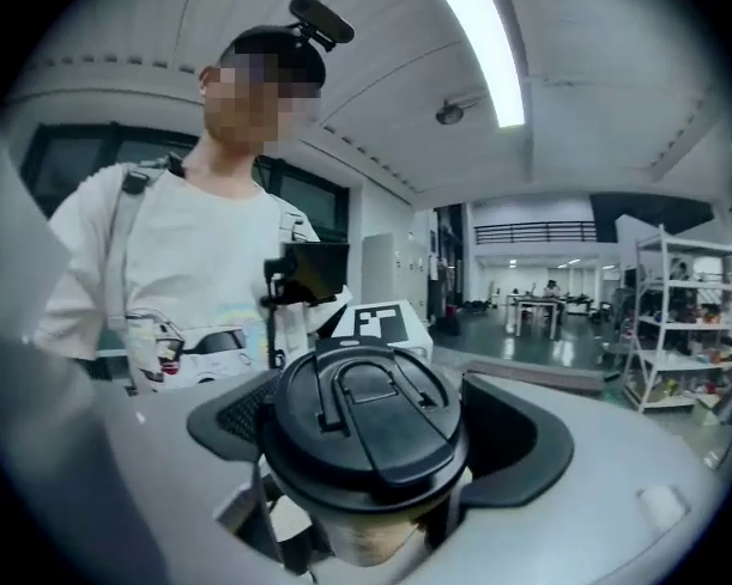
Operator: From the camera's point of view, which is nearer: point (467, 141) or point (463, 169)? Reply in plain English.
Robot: Between point (467, 141) and point (463, 169), the lens is nearest to point (467, 141).
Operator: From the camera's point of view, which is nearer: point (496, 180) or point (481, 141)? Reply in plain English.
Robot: Between point (496, 180) and point (481, 141), the lens is nearest to point (481, 141).
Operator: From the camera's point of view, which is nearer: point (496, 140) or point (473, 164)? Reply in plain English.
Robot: Between point (496, 140) and point (473, 164), the lens is nearest to point (496, 140).
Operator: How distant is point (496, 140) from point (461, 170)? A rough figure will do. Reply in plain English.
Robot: The distance separating point (461, 170) and point (496, 140) is roughly 0.6 meters.
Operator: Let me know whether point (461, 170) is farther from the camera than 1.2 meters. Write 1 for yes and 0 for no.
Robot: 1
